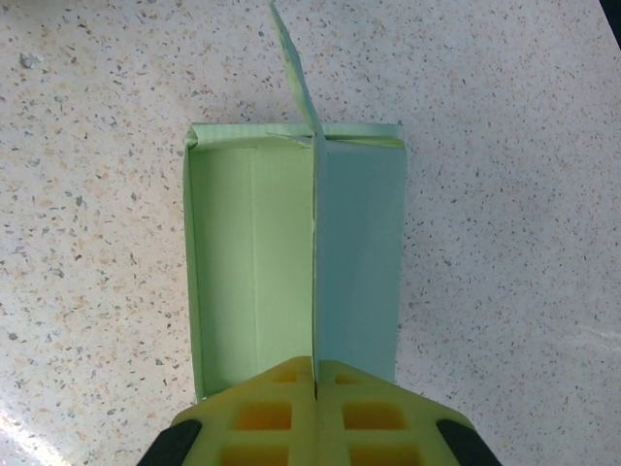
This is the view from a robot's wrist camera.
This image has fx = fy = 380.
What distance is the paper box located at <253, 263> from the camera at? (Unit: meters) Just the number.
0.213
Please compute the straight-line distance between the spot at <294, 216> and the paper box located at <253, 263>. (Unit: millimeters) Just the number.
35
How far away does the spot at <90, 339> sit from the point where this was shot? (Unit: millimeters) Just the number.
200
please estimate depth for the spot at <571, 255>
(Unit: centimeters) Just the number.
33.7
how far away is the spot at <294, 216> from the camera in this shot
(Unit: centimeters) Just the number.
21.0
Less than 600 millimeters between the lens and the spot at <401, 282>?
Yep
